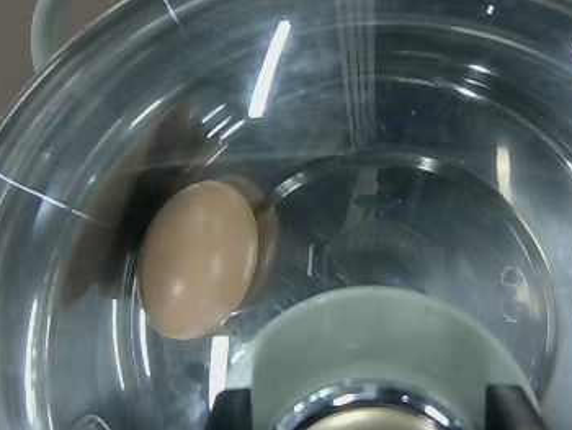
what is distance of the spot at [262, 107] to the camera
10.0 inches
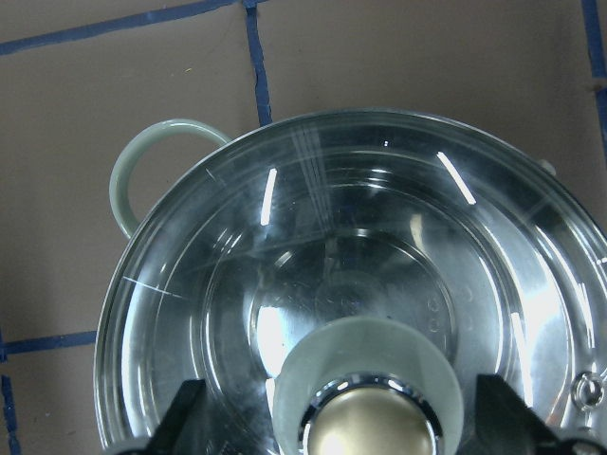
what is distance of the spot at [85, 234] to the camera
13.5 inches
